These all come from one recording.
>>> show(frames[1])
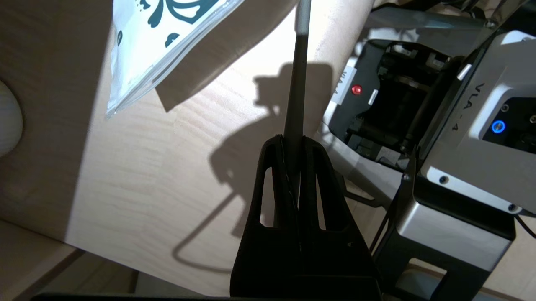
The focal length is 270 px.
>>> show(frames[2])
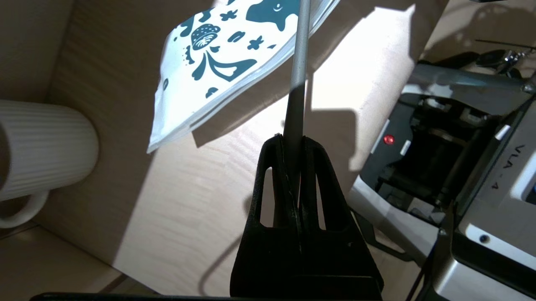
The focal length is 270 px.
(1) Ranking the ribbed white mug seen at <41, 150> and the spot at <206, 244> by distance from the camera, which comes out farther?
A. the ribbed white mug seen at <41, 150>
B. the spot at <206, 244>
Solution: B.
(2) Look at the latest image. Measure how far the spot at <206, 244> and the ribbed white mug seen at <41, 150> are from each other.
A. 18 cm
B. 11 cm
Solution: A.
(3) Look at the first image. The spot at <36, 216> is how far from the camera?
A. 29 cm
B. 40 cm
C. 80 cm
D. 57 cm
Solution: A.
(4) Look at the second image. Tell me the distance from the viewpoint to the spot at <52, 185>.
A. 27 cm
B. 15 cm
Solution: A.
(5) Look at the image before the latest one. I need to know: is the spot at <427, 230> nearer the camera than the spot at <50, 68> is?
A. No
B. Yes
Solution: A.
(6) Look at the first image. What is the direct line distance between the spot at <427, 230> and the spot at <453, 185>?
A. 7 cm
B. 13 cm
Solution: A.
